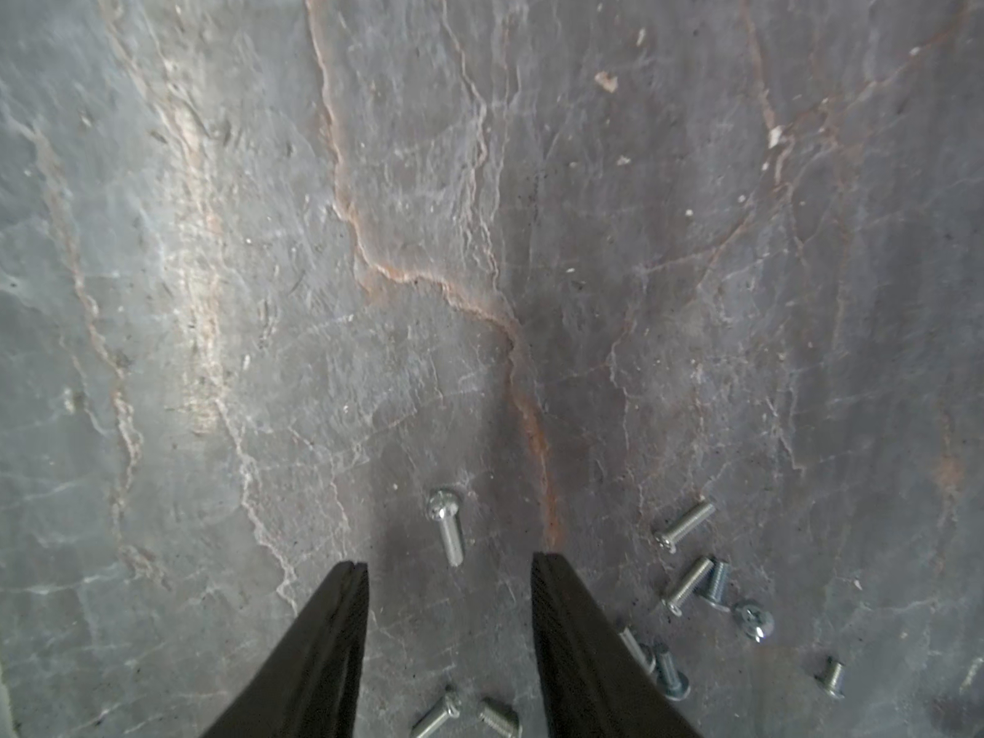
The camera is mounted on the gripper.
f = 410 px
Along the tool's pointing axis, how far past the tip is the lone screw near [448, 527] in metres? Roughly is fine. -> The lone screw near [448, 527] is 0.03 metres ahead.
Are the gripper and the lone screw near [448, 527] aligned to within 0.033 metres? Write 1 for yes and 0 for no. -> 1
